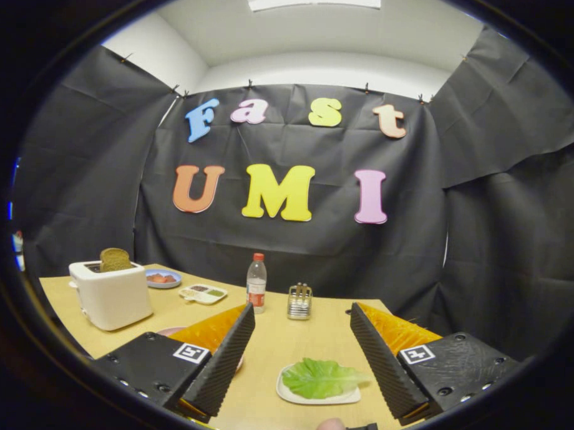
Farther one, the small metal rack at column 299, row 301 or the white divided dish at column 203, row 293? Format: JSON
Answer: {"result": "white divided dish"}
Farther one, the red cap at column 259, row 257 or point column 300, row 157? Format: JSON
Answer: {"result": "point column 300, row 157"}
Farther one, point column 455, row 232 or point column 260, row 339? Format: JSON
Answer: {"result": "point column 455, row 232"}
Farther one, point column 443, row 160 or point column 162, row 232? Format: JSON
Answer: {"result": "point column 162, row 232"}
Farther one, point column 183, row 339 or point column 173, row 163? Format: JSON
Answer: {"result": "point column 173, row 163"}
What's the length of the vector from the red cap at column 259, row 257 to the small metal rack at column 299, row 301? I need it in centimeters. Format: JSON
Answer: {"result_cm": 20.3}
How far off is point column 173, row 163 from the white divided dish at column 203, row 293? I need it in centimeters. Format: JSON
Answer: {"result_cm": 91.6}
